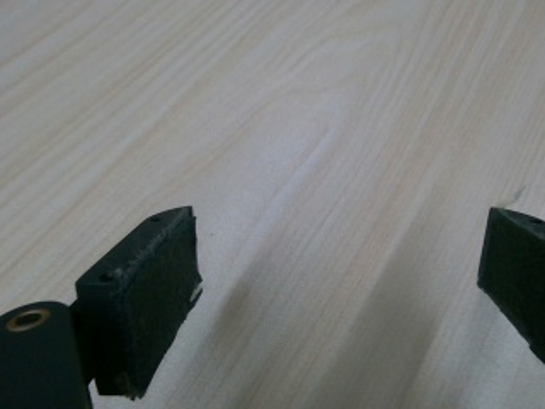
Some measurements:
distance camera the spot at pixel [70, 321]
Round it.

0.06 m.

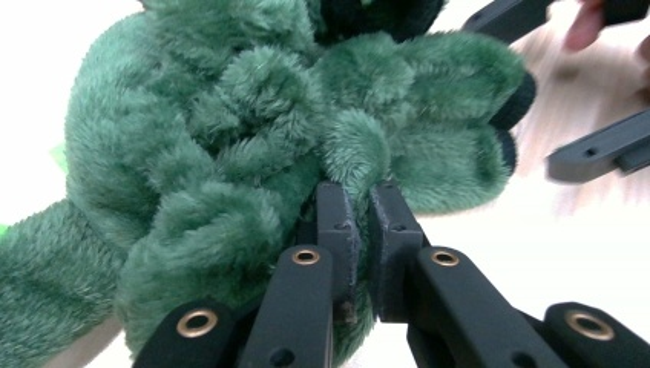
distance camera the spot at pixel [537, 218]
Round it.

0.14 m.

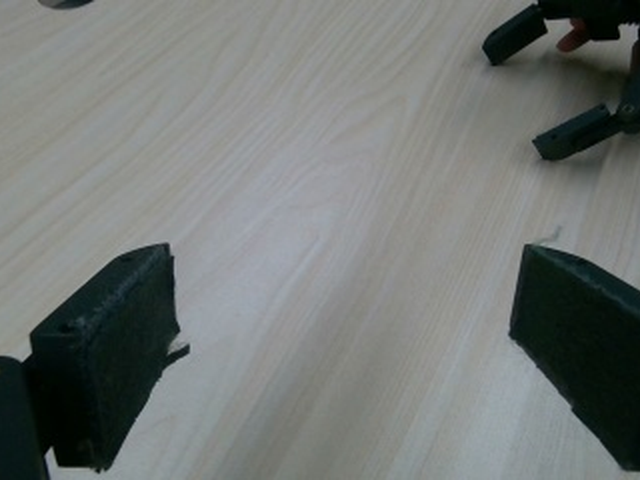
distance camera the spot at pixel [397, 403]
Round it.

0.19 m.

